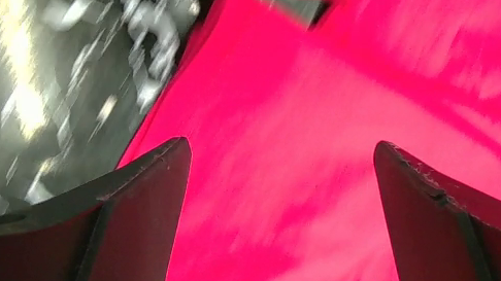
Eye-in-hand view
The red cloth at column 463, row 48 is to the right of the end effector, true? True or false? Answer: True.
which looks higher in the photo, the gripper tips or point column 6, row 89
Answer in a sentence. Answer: Point column 6, row 89 is higher in the photo.
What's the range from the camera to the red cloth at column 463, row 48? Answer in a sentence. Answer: I'd say 9.9 in.
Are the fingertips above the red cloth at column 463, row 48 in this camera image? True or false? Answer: False.
